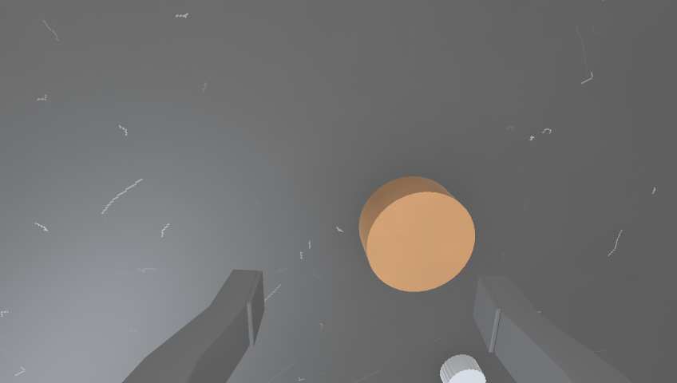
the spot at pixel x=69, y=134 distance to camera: 6.7 inches
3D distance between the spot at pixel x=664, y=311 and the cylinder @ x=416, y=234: 6.7 inches
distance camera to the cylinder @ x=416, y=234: 7.1 inches
